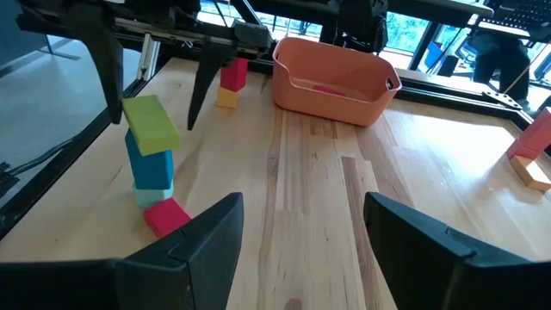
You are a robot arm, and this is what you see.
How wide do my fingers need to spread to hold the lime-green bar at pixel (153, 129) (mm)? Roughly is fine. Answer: 29mm
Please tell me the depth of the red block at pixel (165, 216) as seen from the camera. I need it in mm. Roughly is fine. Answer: 260mm
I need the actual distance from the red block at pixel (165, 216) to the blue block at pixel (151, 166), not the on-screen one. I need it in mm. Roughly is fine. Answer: 51mm
